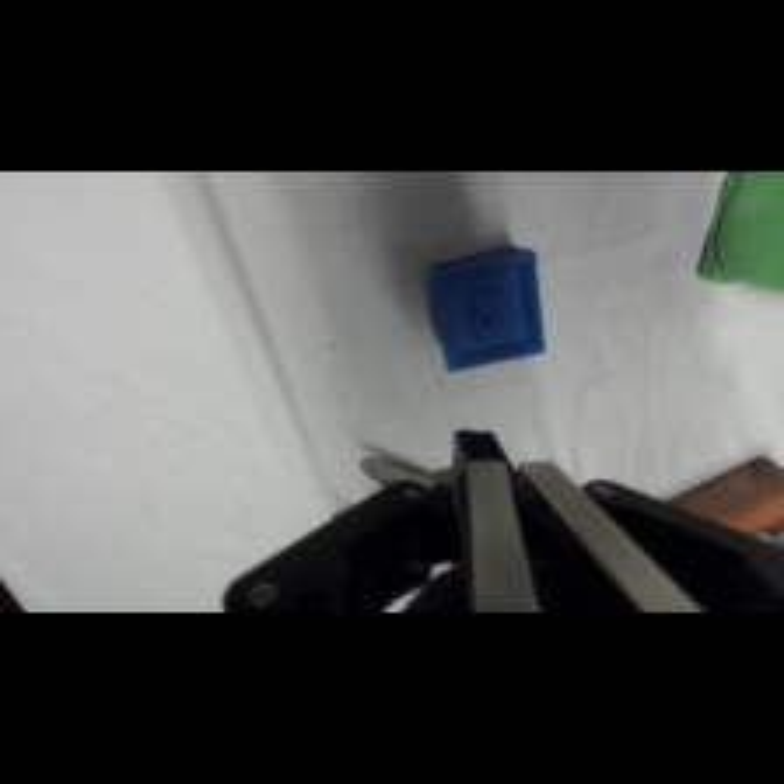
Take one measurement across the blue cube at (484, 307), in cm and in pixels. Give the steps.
Physical span ≈ 5.8 cm
Opposite edges: (431, 319), (537, 297)
Span in pixels = √((537 − 431)² + (319 − 297)²) = 108 px
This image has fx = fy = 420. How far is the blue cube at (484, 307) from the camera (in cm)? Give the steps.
Distance = focal length × physical span ÷ span in pixels = 420 × 5.8 ÷ 108 = 22.6 cm
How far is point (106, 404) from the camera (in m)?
0.31
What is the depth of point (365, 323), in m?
0.28
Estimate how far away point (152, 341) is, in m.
0.29
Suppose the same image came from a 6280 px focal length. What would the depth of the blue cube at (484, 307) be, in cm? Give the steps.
Distance = focal length × physical span ÷ span in pixels = 6280 × 5.8 ÷ 108 = 337.3 cm
